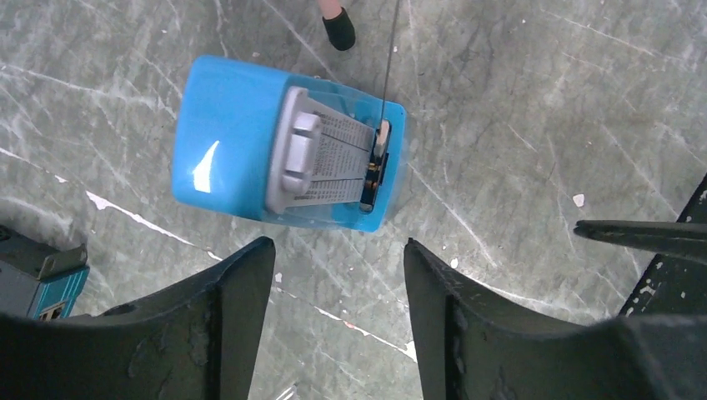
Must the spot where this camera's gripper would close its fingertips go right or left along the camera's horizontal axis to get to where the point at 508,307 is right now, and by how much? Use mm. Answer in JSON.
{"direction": "right", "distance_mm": 41}

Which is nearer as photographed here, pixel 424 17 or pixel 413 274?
pixel 413 274

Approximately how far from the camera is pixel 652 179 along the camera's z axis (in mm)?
270

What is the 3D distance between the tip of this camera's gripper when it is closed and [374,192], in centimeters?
7.6

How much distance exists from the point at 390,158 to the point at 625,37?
0.669ft

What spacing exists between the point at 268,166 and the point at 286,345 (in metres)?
0.251

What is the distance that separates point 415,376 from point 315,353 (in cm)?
8.5

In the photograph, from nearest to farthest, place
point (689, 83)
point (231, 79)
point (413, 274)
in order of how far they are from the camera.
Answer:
point (231, 79) → point (413, 274) → point (689, 83)

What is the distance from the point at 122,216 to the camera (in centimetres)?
29.8

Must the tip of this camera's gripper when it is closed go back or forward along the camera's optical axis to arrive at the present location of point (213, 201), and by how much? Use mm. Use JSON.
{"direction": "back", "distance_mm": 60}

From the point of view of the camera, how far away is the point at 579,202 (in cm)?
27.5

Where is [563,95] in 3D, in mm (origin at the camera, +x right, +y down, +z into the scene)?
(158, -80, 268)

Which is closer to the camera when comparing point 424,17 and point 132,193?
point 424,17

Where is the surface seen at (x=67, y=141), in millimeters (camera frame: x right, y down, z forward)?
(-235, -50, 294)

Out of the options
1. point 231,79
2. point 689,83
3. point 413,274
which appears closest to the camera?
point 231,79

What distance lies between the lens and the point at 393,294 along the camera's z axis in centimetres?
29.1

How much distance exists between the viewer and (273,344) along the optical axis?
0.302m

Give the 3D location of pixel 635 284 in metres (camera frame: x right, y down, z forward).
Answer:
(0.221, 0.064, 0.278)

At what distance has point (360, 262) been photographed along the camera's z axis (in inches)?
11.42

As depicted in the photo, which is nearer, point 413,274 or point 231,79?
point 231,79

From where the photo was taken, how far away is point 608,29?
0.261 m

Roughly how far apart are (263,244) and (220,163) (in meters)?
0.052

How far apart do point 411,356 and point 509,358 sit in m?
0.267

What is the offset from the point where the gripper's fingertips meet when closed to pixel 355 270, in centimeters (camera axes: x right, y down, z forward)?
(0.9, 3.8, 14.2)

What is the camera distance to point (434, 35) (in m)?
0.269

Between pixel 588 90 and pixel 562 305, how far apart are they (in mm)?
167

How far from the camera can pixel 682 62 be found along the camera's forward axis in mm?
260
